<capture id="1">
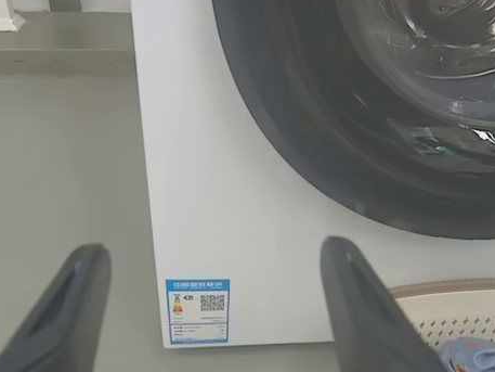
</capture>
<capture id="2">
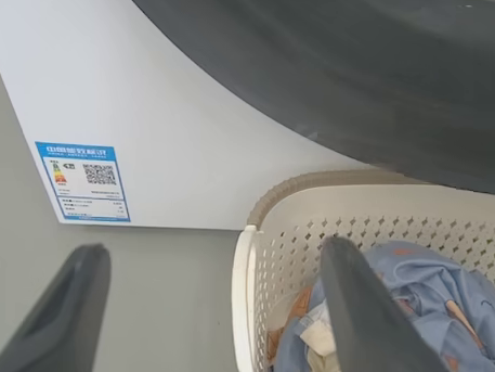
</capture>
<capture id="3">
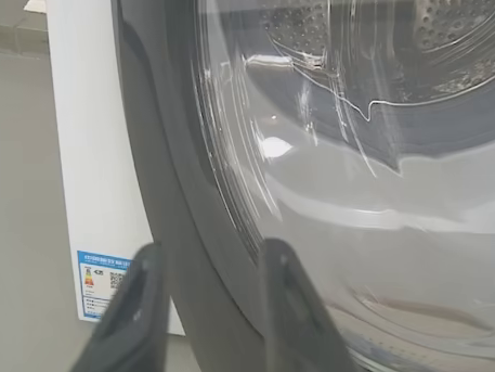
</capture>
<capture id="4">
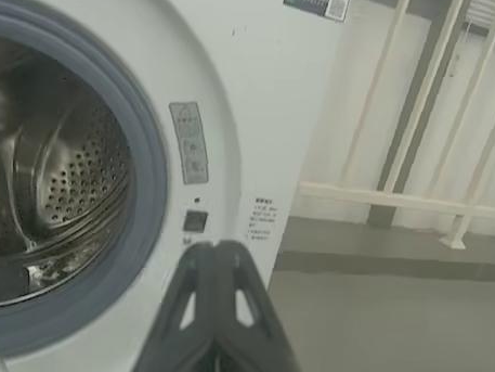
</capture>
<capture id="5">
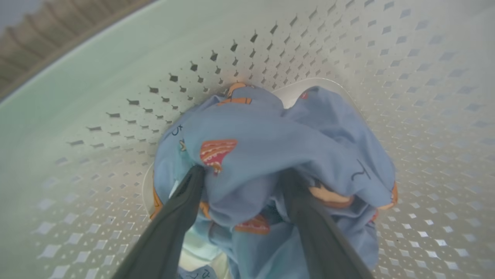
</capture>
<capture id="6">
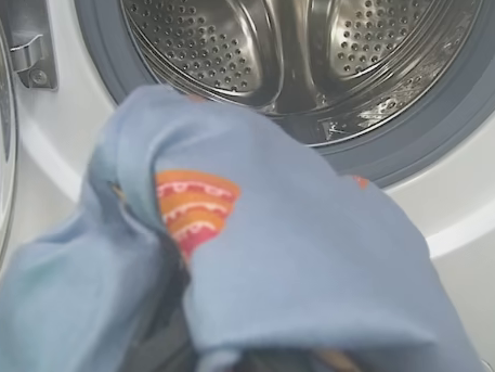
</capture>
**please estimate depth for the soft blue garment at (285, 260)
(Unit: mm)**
Estimated at 85 mm.

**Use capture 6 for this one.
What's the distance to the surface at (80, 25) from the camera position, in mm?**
Looks like 347 mm.

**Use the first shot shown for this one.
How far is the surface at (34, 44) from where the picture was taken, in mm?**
It's roughly 1021 mm from the lens.

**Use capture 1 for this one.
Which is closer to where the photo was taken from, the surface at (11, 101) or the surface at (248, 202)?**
the surface at (248, 202)

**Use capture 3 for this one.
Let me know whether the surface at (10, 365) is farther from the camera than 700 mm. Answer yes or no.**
no

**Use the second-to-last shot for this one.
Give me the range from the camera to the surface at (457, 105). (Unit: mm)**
The depth is 182 mm.

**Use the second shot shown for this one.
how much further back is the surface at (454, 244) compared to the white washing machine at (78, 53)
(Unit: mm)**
111 mm more distance.

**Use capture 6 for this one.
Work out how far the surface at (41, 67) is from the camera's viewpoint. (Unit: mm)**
The camera is 359 mm from the surface at (41, 67).

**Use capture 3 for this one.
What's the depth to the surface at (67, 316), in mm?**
I'd say 628 mm.

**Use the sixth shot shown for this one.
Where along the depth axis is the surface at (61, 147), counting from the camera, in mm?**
About 397 mm from the camera.

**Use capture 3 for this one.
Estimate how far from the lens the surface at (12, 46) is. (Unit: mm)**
It's roughly 1164 mm from the lens.

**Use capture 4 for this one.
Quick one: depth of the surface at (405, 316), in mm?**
About 1579 mm from the camera.

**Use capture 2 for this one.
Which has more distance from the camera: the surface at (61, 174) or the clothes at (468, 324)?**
That's the surface at (61, 174).

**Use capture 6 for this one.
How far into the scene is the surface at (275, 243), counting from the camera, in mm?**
It's 86 mm away.

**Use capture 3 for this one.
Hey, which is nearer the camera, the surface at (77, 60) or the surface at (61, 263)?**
The surface at (77, 60), by the look of it.

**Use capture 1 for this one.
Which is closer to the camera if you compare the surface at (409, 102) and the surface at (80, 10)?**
The surface at (409, 102), it seems.

